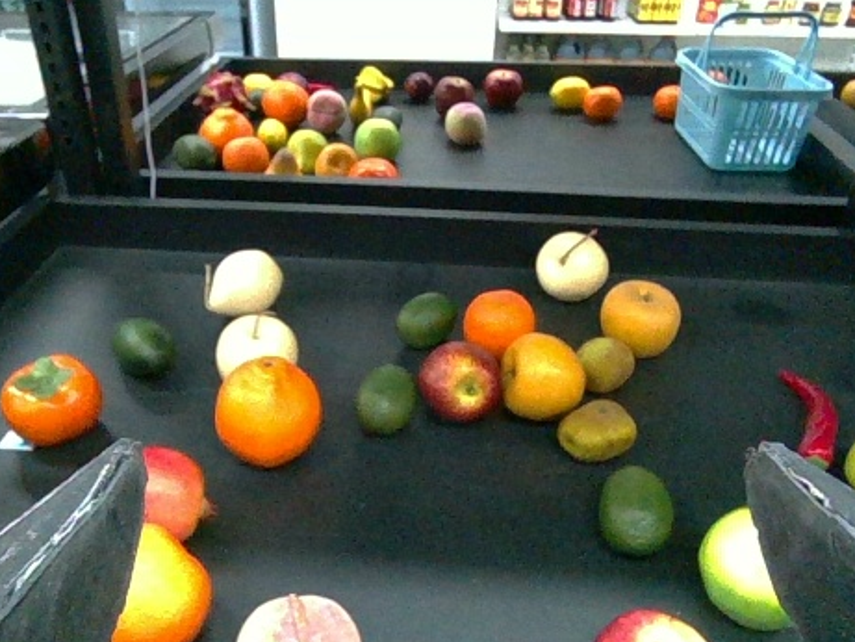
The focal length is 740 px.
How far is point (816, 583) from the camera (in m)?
0.087
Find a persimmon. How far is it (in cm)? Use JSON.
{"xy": [47, 398], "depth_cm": 69.1}
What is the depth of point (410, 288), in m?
1.047
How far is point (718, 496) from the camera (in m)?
0.692
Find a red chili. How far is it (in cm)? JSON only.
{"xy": [818, 423], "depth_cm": 75.9}
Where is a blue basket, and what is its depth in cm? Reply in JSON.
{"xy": [748, 104], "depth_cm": 151.1}
